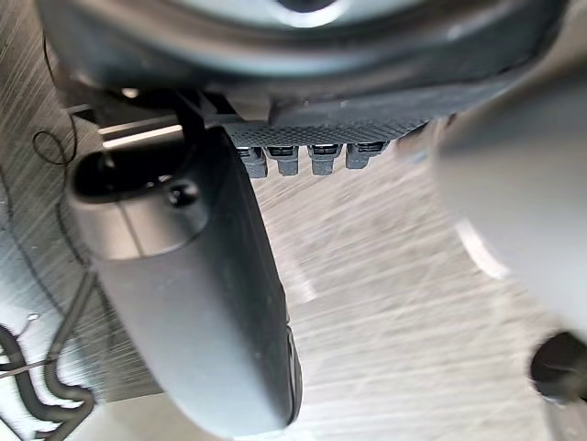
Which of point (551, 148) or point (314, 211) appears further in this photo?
point (314, 211)

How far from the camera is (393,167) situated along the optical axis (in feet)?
2.056

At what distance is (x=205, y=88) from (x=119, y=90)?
0.053 ft

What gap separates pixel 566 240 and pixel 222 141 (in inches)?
6.14

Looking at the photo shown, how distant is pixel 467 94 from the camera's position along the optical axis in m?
0.058

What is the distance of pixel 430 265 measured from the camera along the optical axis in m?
0.681

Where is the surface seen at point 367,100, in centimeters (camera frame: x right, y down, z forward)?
(1.5, -2.7, 6.1)

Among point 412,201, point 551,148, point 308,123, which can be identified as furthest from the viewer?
point 412,201

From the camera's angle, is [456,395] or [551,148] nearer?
[551,148]

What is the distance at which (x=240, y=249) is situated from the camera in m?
0.065

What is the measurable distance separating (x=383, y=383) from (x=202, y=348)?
0.996m

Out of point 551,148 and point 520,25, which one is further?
point 551,148

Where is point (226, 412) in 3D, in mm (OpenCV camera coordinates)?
(-20, 53, 78)

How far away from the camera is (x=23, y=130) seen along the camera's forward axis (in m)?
1.016

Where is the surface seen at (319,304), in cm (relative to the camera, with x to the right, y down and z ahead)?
(6.6, 24.9, 85.9)

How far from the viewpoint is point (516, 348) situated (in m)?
0.687

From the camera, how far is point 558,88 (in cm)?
12.3

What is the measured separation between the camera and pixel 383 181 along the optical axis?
0.645 metres

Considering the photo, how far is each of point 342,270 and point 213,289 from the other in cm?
74.2

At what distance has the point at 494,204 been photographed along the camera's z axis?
0.161m

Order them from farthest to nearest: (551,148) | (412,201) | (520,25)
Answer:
(412,201)
(551,148)
(520,25)

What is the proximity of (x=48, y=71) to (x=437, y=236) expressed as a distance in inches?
49.36

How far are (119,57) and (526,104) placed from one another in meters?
0.166
